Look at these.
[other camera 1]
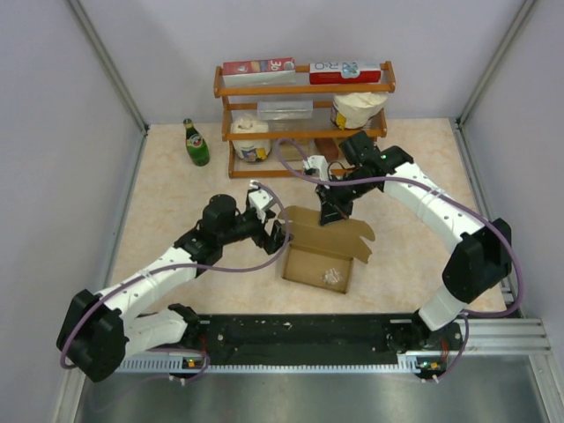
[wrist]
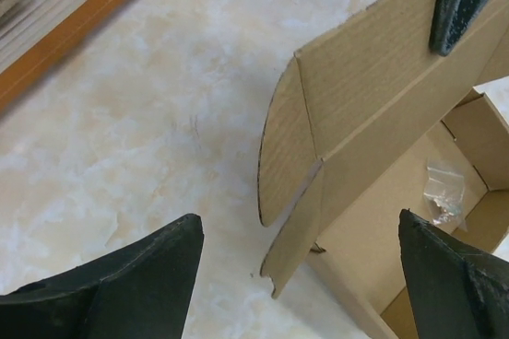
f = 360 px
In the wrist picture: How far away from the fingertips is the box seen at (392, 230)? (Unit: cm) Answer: 17.3 centimeters
